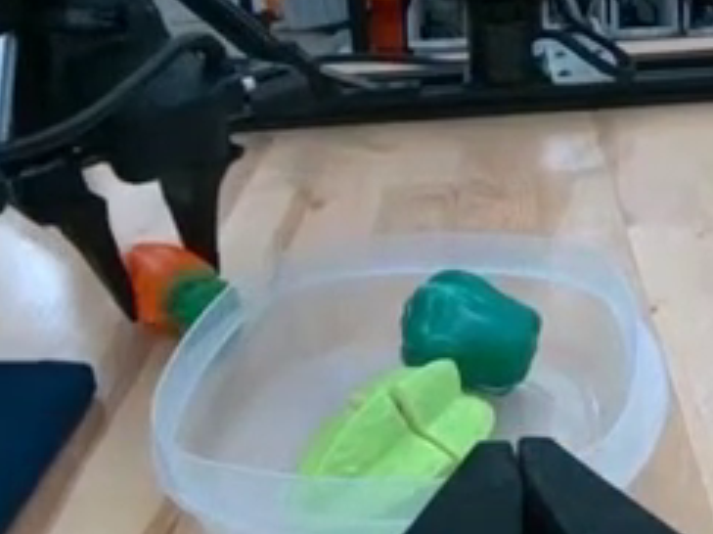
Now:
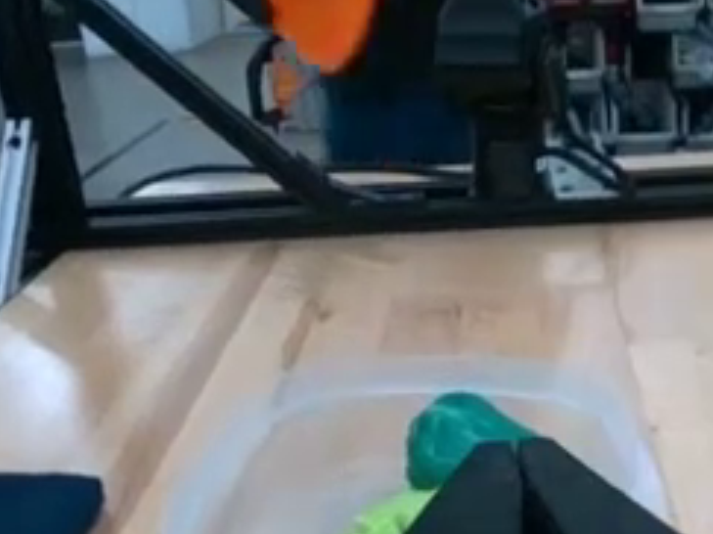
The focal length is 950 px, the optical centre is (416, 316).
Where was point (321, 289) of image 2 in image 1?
[314, 178]
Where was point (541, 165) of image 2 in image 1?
[538, 49]
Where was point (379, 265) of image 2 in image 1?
[373, 154]
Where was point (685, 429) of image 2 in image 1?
[684, 308]
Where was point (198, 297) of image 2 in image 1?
hidden
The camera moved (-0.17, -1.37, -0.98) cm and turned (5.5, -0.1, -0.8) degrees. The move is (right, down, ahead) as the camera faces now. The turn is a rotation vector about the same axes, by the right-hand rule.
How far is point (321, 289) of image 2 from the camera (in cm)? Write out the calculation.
Match in image 1: (314, 178)
Lens distortion: small
Corrected for the turn = (314, 178) rotated by (-5.5, 0.1, 0.8) degrees = (318, 269)
Parallax in y = 269 − 289 = -20 px
Pixels from centre = 269 − 316 = -47 px
Depth = (focal length × move down − pixels from centre × move ahead) / parallax = (950 × (-1.37) − (-47) × (-0.98)) / (-20) = (-1301.5 − 46.06) / (-20) = -1347.56 / (-20) = 67.4 cm
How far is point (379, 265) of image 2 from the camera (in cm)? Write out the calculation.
Match in image 1: (373, 154)
Lens distortion: small
Corrected for the turn = (373, 154) rotated by (-5.5, 0.1, 0.8) degrees = (377, 246)
Parallax in y = 246 − 265 = -19 px
Pixels from centre = 246 − 316 = -70 px
Depth = (focal length × move down − pixels from centre × move ahead) / parallax = (950 × (-1.37) − (-70) × (-0.98)) / (-19) = (-1301.5 − 68.6) / (-19) = -1370.1 / (-19) = 72.1 cm
